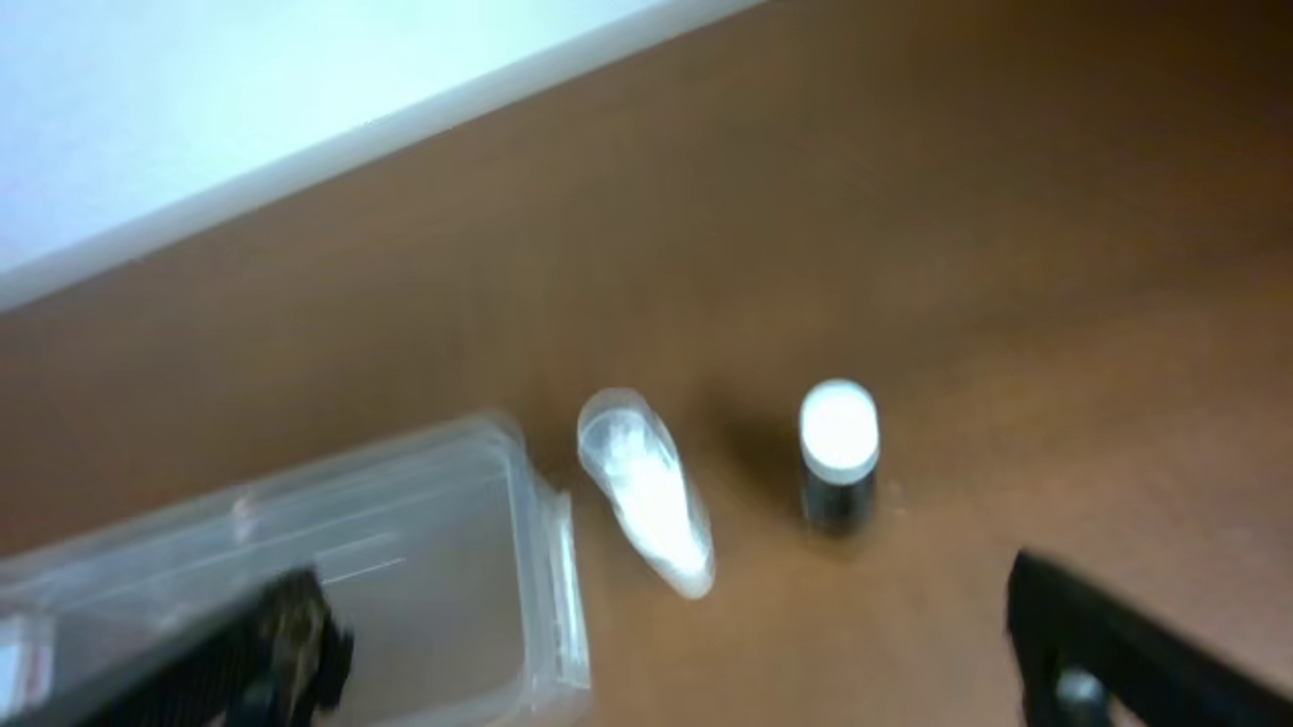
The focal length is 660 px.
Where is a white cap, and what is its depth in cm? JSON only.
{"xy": [837, 412], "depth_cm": 26.3}
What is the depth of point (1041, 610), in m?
0.082
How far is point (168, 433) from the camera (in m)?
0.504
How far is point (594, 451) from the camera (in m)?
0.258
